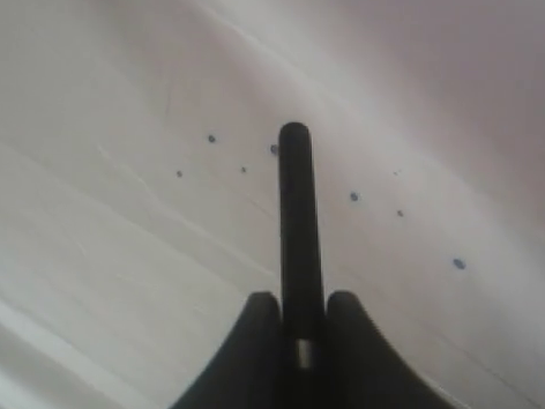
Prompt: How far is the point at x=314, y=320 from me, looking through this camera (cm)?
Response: 11.0

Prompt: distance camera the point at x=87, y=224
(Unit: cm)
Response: 65.3

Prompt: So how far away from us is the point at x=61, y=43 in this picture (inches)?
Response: 21.1

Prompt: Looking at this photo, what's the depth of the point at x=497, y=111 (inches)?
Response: 15.7

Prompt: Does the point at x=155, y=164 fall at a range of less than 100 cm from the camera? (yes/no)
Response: Yes

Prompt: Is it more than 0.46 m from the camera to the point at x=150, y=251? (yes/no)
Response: Yes

